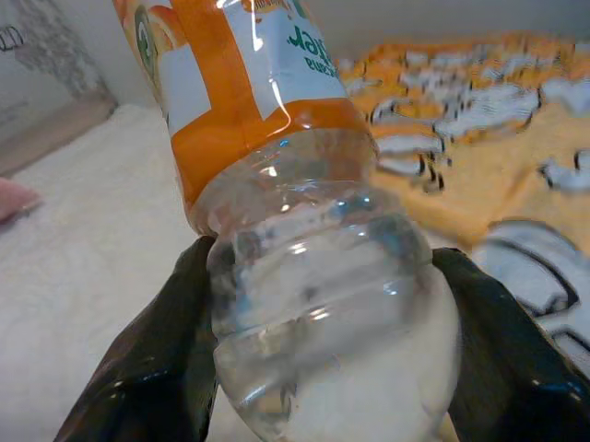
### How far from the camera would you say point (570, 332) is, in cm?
27.8 cm

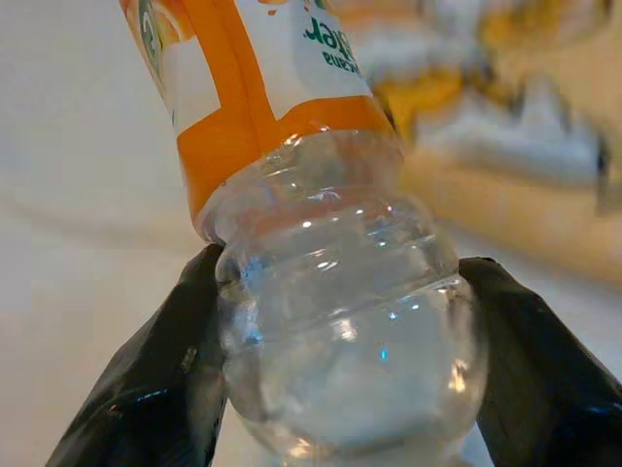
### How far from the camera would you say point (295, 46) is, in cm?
8.9 cm

